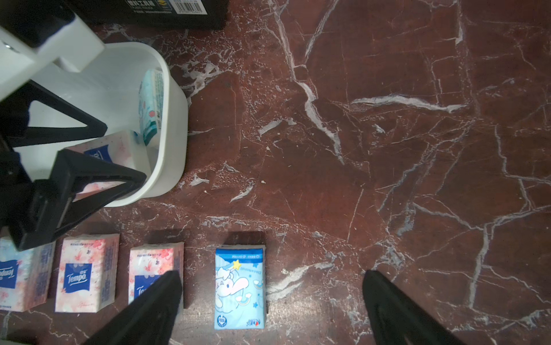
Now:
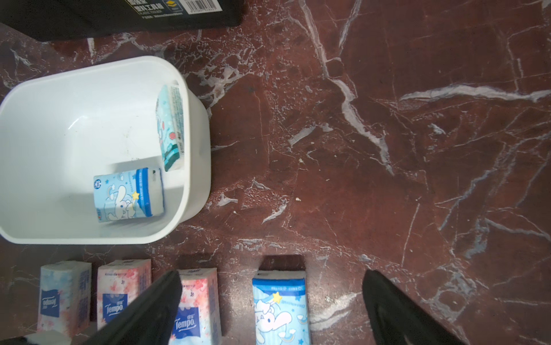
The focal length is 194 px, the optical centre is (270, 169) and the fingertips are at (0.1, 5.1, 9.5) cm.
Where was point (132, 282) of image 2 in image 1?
[98, 252]
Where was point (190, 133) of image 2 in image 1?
[168, 113]
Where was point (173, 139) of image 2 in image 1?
[152, 116]
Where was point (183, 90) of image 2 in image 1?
[166, 76]
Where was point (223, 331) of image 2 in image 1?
[185, 304]
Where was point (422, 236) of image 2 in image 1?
[364, 216]
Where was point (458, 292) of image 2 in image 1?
[391, 264]
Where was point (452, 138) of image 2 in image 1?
[390, 136]
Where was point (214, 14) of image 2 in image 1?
[200, 17]
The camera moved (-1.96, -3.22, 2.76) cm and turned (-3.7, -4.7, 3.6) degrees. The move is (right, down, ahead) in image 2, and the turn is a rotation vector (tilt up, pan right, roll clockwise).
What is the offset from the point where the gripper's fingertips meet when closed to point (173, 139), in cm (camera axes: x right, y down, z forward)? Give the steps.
Match in image 1: (152, 116)
Lens distortion: small, but non-square pixels can throw off triangulation
Depth by eye ≈ 18.8 cm
Right of the camera = (x − centre x) × depth ÷ focal length = (173 − 270) × 18.8 ÷ 194 = -9.4 cm
Down from the camera = (y − centre y) × depth ÷ focal length = (139 − 169) × 18.8 ÷ 194 = -2.9 cm
From the fingertips = (right, down, depth) − fingertips = (-9.4, -2.9, 18.8) − (0.1, 5.1, 9.5) = (-9.5, -8.0, 9.3) cm
Is that point where the fingertips would close? no
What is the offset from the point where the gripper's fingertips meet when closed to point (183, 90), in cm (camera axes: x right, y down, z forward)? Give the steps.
Match in image 1: (166, 76)
Lens distortion: small, but non-square pixels can throw off triangulation
Depth by eye ≈ 17.5 cm
Right of the camera ≈ -7.9 cm
Down from the camera ≈ -6.7 cm
From the fingertips = (right, down, depth) − fingertips = (-7.9, -6.7, 17.5) − (0.1, 5.1, 9.5) = (-8.0, -11.8, 8.0) cm
Is that point where the fingertips would close? no
